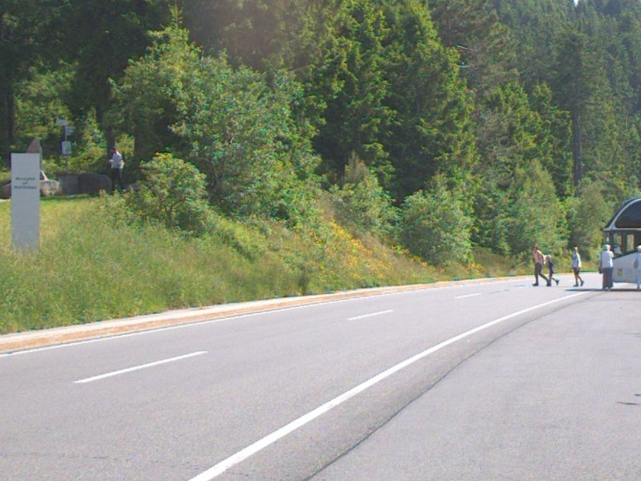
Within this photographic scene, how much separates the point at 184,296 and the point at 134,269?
6.51ft

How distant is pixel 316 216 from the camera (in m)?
53.7

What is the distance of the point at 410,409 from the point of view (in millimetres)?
10778

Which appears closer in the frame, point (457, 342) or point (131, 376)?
point (131, 376)

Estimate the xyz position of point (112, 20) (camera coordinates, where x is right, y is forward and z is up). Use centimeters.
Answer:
(-992, 5885, 1006)

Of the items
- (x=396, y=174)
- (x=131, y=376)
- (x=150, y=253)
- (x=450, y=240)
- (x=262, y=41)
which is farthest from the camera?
(x=396, y=174)

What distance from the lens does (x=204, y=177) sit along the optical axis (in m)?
39.3

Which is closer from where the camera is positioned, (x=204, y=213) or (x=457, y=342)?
(x=457, y=342)

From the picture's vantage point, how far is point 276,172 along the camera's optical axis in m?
50.5

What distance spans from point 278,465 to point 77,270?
21.3 metres

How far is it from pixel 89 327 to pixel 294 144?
2788 cm

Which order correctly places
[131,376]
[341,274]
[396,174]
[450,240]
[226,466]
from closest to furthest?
1. [226,466]
2. [131,376]
3. [341,274]
4. [450,240]
5. [396,174]

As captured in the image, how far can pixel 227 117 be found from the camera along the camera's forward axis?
43089 millimetres

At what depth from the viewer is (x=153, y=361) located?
55.0ft

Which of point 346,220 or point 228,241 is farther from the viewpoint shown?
point 346,220

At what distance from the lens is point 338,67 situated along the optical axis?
64.1 metres

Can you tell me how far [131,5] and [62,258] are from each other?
2813cm

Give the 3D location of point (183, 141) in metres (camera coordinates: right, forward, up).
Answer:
(-5.05, 45.24, 3.50)

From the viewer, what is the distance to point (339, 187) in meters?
62.1

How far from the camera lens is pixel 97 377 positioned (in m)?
14.6

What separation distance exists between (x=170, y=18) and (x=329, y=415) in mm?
42576

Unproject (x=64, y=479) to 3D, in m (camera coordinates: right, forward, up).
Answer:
(-1.66, 8.08, -1.49)

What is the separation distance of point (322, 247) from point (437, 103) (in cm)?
2594
